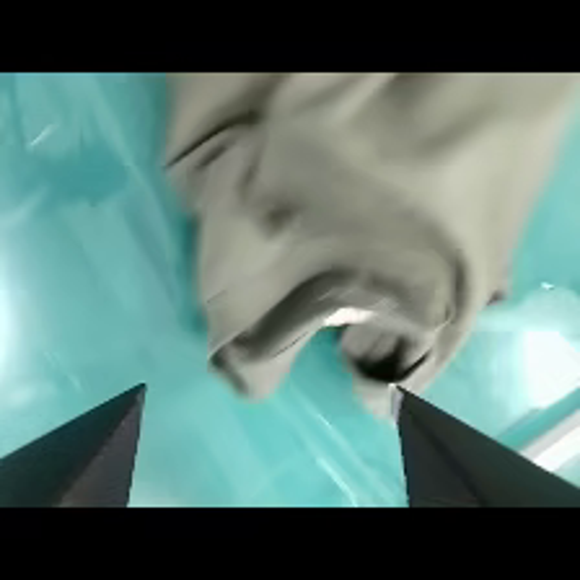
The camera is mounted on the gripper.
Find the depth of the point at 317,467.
428mm
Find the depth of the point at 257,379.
375mm
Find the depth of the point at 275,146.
320mm
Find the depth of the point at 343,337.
391mm
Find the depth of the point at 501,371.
464mm
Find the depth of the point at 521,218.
403mm
